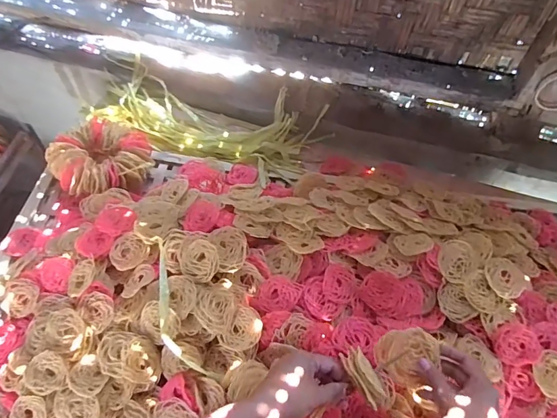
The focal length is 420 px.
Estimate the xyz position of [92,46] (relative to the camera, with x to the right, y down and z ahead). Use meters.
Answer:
(-0.472, -0.410, 1.068)

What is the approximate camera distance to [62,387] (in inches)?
24.55

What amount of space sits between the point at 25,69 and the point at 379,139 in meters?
0.932

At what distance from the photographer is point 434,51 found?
928 millimetres

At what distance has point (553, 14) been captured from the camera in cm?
79.5

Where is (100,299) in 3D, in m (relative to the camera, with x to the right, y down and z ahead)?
(-0.276, 0.141, 0.657)

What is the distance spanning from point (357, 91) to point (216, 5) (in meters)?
0.380

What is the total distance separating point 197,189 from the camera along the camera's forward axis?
2.544 ft

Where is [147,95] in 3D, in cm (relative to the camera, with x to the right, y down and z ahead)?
(-31.1, -26.9, 100.1)

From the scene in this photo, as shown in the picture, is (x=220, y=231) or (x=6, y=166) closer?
(x=220, y=231)

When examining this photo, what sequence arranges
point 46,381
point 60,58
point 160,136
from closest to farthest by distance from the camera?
point 46,381, point 160,136, point 60,58

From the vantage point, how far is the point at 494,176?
979mm

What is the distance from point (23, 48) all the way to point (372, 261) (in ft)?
3.345

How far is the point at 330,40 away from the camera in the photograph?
0.949 metres

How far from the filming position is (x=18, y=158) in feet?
4.242

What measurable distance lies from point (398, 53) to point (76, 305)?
0.822 meters

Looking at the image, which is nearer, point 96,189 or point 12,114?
point 96,189

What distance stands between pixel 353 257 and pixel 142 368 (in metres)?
0.366

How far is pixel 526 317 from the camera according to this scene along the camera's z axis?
0.654 meters

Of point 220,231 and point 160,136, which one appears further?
point 160,136

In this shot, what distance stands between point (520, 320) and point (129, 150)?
757mm

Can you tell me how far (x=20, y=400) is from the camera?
0.625 m

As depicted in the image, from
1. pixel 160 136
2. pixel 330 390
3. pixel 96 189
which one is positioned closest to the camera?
pixel 330 390
